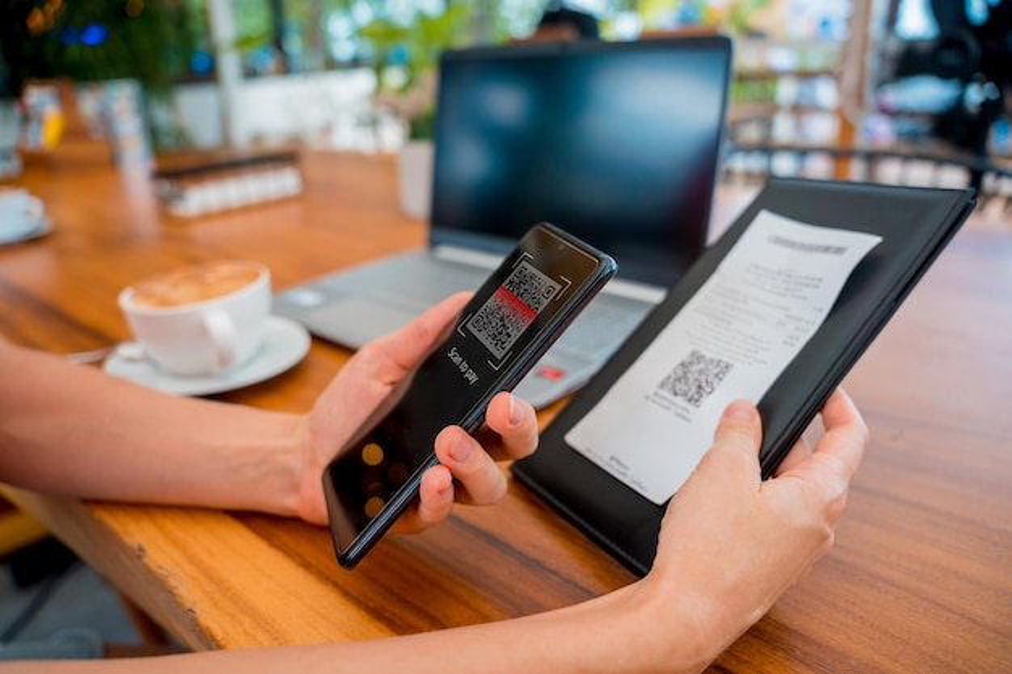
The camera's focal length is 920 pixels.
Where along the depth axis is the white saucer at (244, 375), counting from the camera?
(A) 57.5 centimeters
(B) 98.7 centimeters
(A)
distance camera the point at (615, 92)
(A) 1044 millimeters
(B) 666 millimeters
(B)
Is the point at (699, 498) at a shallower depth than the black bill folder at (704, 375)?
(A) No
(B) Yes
(B)
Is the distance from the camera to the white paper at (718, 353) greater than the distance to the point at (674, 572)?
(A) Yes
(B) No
(A)
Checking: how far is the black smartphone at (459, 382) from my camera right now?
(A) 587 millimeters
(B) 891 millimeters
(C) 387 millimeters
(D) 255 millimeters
(C)
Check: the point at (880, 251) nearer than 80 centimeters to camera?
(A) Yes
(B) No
(A)
